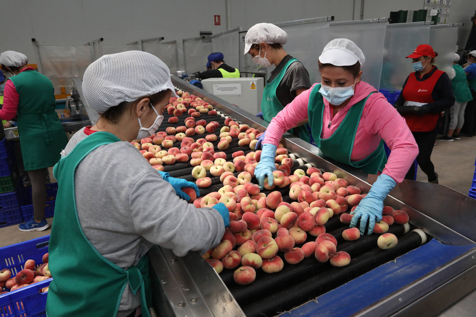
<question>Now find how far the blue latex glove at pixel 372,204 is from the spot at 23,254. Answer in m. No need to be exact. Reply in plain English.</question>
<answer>distance from the spot at 23,254 to the blue latex glove at pixel 372,204 is roughly 1.9m</answer>
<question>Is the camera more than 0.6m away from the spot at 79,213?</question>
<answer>Yep</answer>
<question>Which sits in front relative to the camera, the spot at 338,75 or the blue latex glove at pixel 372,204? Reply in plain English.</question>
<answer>From the camera's viewpoint, the closer of the spot at 338,75 and the blue latex glove at pixel 372,204 is the blue latex glove at pixel 372,204.</answer>
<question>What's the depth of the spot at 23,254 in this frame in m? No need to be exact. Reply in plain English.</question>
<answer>Measured from the camera, the spot at 23,254 is 2.1m away.</answer>
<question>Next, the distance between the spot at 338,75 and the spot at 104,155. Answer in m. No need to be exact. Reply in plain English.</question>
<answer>The spot at 338,75 and the spot at 104,155 are 1.1m apart.</answer>
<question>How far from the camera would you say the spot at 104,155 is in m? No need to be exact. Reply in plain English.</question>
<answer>Seen from the camera, the spot at 104,155 lies at a depth of 1.0m.</answer>
